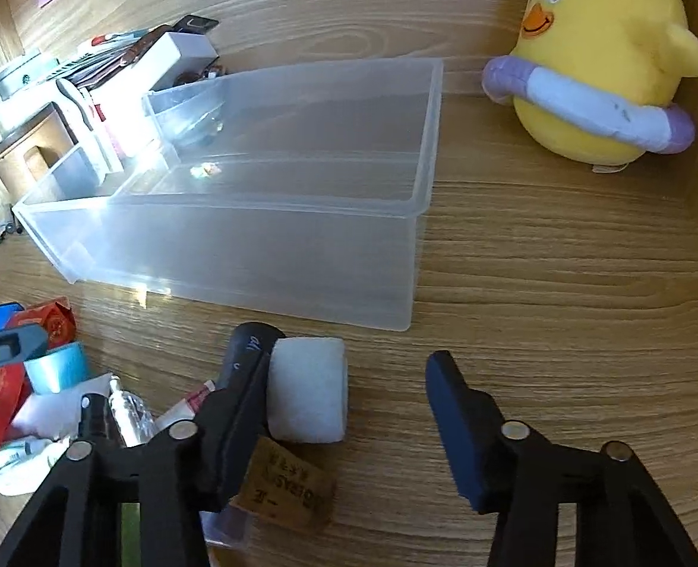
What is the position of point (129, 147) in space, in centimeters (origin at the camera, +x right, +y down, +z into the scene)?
(-18.9, -11.5, 25.9)

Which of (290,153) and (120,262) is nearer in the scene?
(120,262)

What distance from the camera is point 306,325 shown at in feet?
0.567

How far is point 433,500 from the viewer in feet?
0.372

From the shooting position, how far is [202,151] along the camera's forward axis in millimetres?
298

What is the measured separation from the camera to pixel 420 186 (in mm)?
108

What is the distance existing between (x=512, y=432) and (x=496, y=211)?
0.160m

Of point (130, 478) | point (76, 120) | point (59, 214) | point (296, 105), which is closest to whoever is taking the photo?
point (130, 478)

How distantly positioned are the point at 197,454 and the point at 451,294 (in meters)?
0.134

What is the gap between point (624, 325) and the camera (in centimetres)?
14.2

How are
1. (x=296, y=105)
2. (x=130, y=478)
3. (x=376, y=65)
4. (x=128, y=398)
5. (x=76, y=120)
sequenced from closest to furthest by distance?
(x=130, y=478) → (x=128, y=398) → (x=376, y=65) → (x=296, y=105) → (x=76, y=120)

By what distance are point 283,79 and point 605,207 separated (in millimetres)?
237

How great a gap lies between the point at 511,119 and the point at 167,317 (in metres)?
0.311

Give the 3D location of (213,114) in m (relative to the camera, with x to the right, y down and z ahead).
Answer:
(-0.111, -0.137, 0.263)

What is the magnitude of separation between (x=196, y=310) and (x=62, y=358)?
8.3 centimetres

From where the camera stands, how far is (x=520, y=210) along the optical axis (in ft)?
0.665

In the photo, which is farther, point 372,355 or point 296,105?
point 296,105

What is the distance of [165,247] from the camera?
0.156m

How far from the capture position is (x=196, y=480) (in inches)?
2.52

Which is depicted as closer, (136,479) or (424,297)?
(136,479)

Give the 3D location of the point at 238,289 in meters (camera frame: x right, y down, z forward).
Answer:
(-0.053, 0.003, 0.170)

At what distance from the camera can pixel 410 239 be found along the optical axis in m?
0.115

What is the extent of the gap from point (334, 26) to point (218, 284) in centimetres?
28.0
